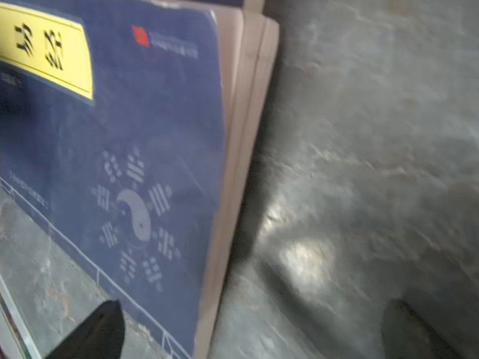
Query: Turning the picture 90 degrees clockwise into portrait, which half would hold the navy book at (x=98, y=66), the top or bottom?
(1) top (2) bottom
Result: (1)
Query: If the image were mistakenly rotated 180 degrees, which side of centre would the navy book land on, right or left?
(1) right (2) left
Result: (1)
